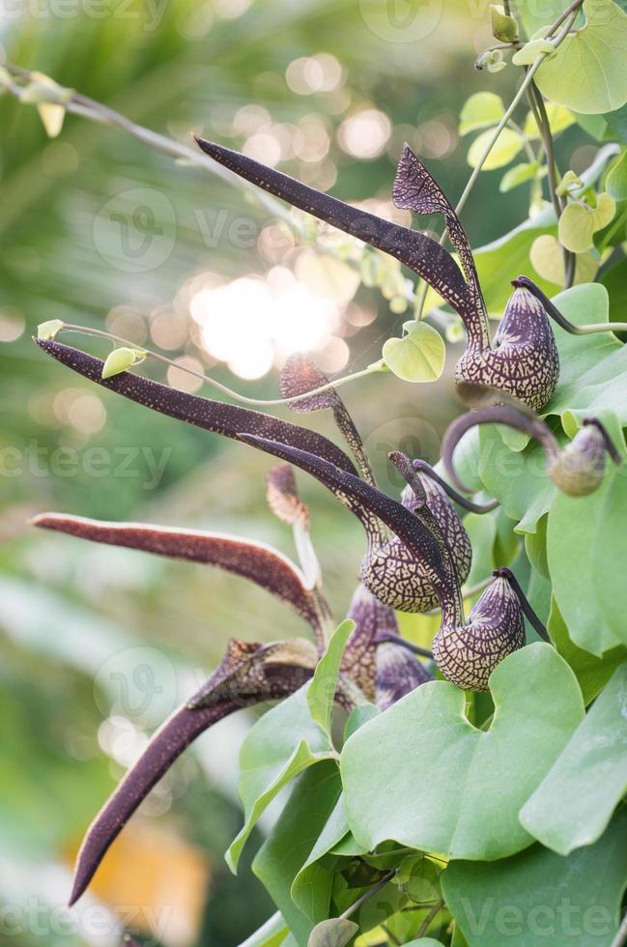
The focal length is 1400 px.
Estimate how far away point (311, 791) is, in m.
0.641
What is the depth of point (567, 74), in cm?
62.6
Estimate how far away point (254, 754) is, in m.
0.658
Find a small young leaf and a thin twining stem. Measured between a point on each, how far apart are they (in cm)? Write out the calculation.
Small young leaf: pixel (327, 677), depth ≈ 61.3 cm
Thin twining stem: pixel (213, 381), depth ≈ 66.4 cm
Gap across the image ≈ 14.4 cm
Depth gap = 66.4 - 61.3 = 5.1 cm
Total distance = √(gap across the image² + depth gap²) = √(14.4² + 5.1²) = 15.3 cm
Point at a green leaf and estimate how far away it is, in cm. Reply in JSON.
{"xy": [461, 760], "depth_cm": 54.7}
